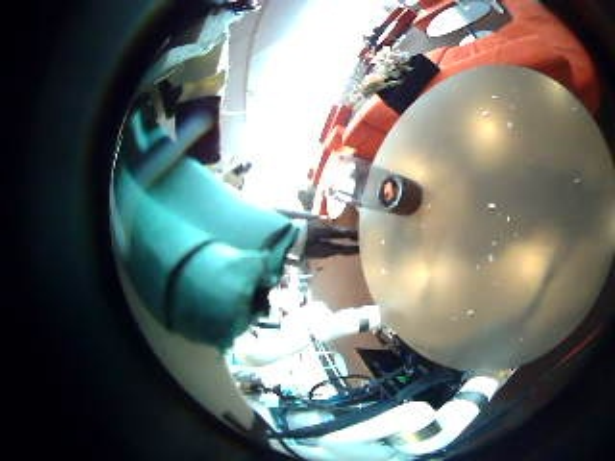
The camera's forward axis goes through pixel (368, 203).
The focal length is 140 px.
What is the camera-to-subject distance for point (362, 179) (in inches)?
12.84

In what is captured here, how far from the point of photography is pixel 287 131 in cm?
427.2

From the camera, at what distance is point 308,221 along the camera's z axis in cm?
131.7

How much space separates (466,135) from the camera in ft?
1.046

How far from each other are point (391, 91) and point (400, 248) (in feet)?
3.390

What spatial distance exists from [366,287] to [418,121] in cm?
196.5

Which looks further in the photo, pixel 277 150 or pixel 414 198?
pixel 277 150

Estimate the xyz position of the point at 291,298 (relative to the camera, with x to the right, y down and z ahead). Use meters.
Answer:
(-2.486, 3.051, 3.701)

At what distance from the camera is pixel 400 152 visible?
54.5cm

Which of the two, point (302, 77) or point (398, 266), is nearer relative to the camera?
point (398, 266)

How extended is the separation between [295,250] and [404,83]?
1472 millimetres

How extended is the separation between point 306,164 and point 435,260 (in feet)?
18.193

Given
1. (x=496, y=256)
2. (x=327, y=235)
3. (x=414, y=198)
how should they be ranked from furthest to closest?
(x=327, y=235), (x=414, y=198), (x=496, y=256)

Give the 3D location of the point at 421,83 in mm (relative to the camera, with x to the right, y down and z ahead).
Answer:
(298, -676, 636)

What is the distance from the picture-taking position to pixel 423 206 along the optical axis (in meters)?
0.406

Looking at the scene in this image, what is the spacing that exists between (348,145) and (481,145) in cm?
169.4

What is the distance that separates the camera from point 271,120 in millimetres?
3827

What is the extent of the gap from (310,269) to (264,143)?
4566 mm

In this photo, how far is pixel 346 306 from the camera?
2.096 metres

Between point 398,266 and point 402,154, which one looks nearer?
point 398,266

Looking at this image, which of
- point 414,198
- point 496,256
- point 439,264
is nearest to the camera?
point 496,256

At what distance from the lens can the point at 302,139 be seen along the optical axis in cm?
465.2

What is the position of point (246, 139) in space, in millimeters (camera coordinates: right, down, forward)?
(-4074, -2128, 3612)
